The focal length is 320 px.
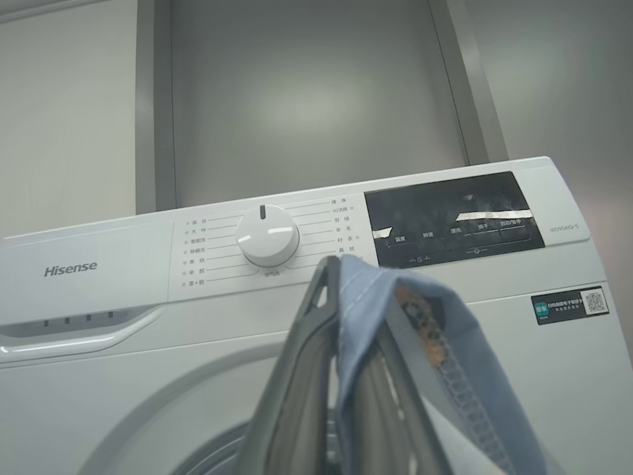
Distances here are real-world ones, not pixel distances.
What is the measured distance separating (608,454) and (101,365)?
411 millimetres

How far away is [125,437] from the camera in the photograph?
28.2cm

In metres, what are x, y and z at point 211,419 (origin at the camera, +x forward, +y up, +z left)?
(0.281, -0.152, 0.087)

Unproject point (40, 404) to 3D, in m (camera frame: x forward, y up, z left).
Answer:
(0.279, -0.136, 0.225)

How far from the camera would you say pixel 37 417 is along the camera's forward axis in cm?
27.7

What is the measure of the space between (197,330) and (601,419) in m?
0.331

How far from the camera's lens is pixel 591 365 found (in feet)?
0.777

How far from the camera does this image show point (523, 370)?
242 millimetres

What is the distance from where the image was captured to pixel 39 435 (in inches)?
10.82

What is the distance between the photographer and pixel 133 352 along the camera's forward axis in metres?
0.278

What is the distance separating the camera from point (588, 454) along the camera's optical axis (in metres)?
0.226

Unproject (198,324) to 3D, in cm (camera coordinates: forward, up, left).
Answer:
(27.8, -7.2, 9.6)

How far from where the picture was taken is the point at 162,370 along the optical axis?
274 millimetres

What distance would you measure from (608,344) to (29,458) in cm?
48.2

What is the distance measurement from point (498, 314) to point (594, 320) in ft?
0.266

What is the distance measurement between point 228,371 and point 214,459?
7.1 cm

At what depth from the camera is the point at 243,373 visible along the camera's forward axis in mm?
282

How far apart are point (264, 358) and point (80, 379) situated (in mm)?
149
